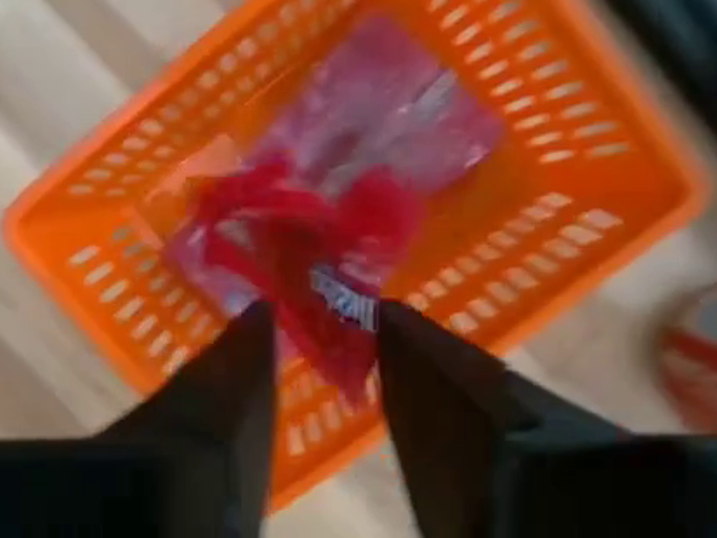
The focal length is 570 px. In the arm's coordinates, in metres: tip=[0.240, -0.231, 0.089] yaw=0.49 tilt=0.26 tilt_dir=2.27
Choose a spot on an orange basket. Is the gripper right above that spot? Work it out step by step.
Orange basket: pixel (580, 174)
Going straight down, the gripper lands at: (324, 248)
Error right in the image ≈ 0.078 m
Error up in the image ≈ 0.027 m
Image right, in the arm's axes = (cos(yaw), sin(yaw)) = (cos(0.49), sin(0.49)) = (0.882, 0.471)
Image up, in the arm's axes = (-sin(yaw), cos(yaw)) = (-0.471, 0.882)
Move = error right * image right + error up * image up = 0.078 * (0.882, 0.471) + 0.027 * (-0.471, 0.882) = (0.056, 0.061) m
Goal = tip + move = (0.240, -0.231) + (0.056, 0.061) = (0.296, -0.170) m
Length of the move = sqrt(0.056^2 + 0.061^2) = 0.083 m
Lined up (within 0.02 m)? 0.083 >= 0.02, so no
